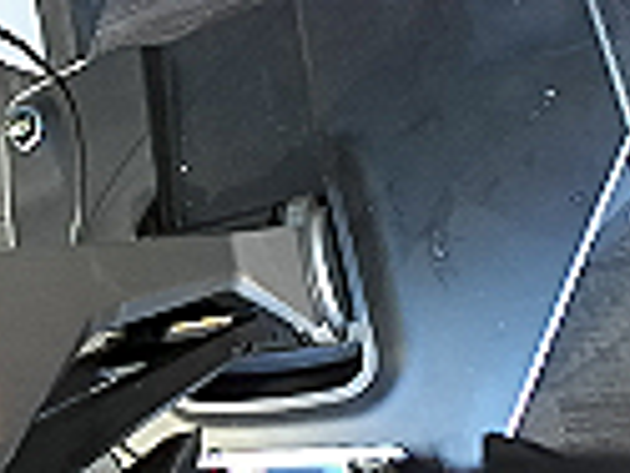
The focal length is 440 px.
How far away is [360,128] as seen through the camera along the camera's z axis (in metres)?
0.418

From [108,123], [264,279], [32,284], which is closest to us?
[32,284]

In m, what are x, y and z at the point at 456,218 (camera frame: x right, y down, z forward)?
(0.119, -0.015, 0.388)

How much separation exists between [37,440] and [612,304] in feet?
2.164

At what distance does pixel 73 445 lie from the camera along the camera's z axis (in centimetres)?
13.2

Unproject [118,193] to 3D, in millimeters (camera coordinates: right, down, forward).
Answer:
(-225, -49, 484)

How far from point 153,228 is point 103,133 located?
0.471ft

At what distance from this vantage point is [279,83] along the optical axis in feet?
1.573

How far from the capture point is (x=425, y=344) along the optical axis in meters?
0.384

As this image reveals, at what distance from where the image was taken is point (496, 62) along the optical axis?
0.392m

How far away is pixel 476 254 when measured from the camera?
1.252 feet

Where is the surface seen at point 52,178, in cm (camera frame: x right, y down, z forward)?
(-32.2, -7.2, 51.1)

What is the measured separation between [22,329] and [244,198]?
35.6cm

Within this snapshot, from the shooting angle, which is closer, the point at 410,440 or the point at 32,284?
the point at 32,284

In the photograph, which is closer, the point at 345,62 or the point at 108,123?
the point at 345,62

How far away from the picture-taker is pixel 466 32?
400mm

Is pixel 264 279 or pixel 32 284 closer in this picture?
pixel 32 284

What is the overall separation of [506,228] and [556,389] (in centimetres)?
36.4

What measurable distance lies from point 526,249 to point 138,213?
381mm

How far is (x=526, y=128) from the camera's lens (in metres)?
0.381

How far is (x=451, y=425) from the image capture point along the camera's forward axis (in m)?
0.374

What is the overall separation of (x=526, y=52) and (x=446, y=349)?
0.257 m

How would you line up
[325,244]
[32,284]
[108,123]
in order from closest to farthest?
[32,284] → [325,244] → [108,123]
